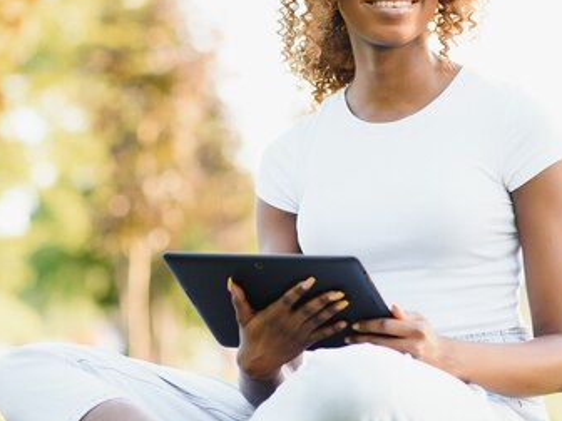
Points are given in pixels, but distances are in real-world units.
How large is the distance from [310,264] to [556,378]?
0.83 metres

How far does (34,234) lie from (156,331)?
3.77 m

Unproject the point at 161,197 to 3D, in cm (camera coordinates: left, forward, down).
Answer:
(209, 2431, -22)

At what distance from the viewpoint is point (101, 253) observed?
2778 centimetres

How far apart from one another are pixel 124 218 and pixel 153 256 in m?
6.22

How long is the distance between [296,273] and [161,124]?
21.0m

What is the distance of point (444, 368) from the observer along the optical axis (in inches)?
140

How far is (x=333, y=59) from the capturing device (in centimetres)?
472

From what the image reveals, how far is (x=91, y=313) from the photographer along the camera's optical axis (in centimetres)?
4903

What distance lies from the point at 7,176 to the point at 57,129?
1396 millimetres

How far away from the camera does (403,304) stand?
394 centimetres

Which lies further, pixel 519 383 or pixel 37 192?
pixel 37 192

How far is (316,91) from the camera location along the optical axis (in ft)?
15.7

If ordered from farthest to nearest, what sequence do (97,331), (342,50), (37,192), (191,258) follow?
(97,331)
(37,192)
(342,50)
(191,258)

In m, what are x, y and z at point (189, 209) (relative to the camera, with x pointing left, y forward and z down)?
(1.75, 26.69, -0.02)

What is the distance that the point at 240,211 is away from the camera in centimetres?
2908

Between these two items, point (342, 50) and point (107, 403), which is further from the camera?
point (342, 50)

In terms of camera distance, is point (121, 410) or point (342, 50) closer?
point (121, 410)

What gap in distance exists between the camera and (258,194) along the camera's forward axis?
4500 millimetres

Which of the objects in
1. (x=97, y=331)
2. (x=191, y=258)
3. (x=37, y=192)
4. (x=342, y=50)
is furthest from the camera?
(x=97, y=331)

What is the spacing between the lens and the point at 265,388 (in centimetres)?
409

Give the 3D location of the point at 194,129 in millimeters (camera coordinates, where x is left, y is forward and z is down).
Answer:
(1537, 24780, -1449)

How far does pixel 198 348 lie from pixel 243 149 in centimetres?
1456
